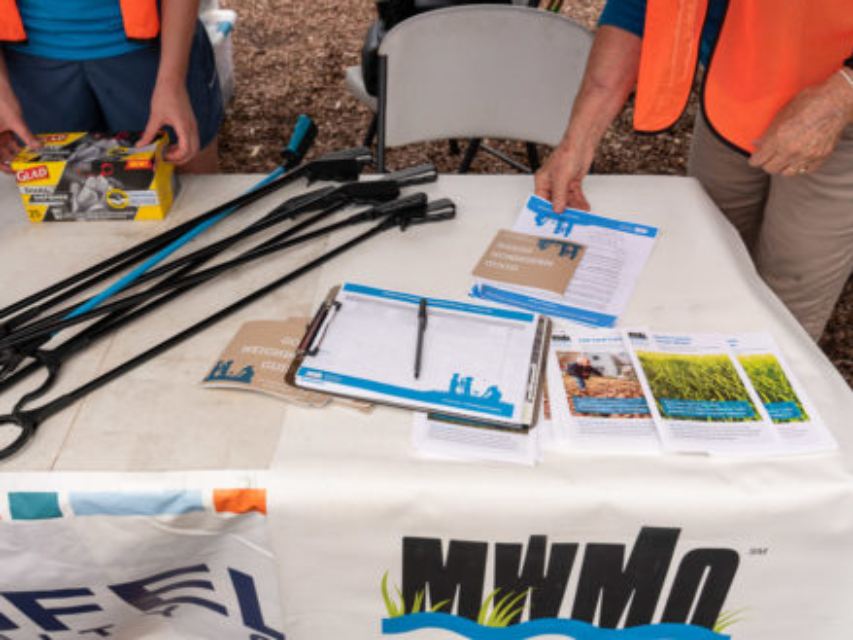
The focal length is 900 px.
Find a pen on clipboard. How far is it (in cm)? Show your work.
Pixel: (420, 337)
Opposite edges: (416, 376), (424, 298)
Apparent size = √((424 − 416)² + (376 − 298)²) = 78 px
Physical size ≈ 9.7 cm
Distance = focal length × physical size / apparent size = 900 × 9.7 / 78 = 111.9 cm
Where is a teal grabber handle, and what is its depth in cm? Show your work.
Pixel: (288, 164)
Opposite edges: (67, 316), (315, 131)
Apparent size = √((315 − 67)² + (316 − 131)²) = 309 px
Physical size ≈ 49.4 cm
Distance = focal length × physical size / apparent size = 900 × 49.4 / 309 = 143.9 cm
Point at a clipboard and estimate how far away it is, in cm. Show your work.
Pixel: (436, 347)
Opposite edges: (304, 337), (543, 374)
Apparent size = √((543 − 304)² + (374 − 337)²) = 242 px
Physical size ≈ 29.1 cm
Distance = focal length × physical size / apparent size = 900 × 29.1 / 242 = 108.2 cm
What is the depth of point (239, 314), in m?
1.17
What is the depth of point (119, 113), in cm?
154.1
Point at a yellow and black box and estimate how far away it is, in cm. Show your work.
Pixel: (94, 177)
Opposite edges: (16, 177), (171, 177)
Apparent size = 171 − 16 = 155 px
Physical size ≈ 22.8 cm
Distance = focal length × physical size / apparent size = 900 × 22.8 / 155 = 132.4 cm
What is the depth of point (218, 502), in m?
0.96
